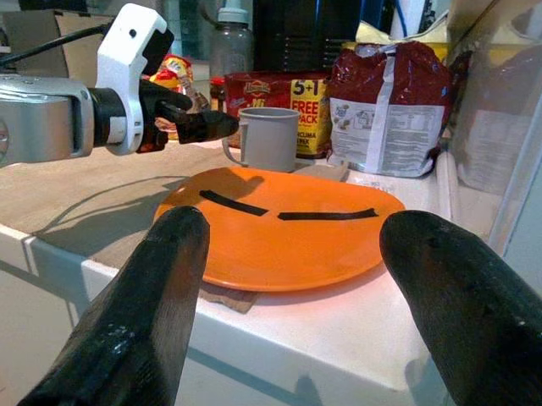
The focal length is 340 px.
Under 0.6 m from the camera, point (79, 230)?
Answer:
yes
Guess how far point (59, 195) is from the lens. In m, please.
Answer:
It's about 0.380 m away.
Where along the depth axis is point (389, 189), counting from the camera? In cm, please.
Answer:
Its depth is about 42.4 cm.
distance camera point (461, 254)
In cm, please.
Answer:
Somewhere near 7.2 cm.
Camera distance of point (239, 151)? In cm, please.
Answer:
Roughly 56.7 cm.
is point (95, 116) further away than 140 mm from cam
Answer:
yes
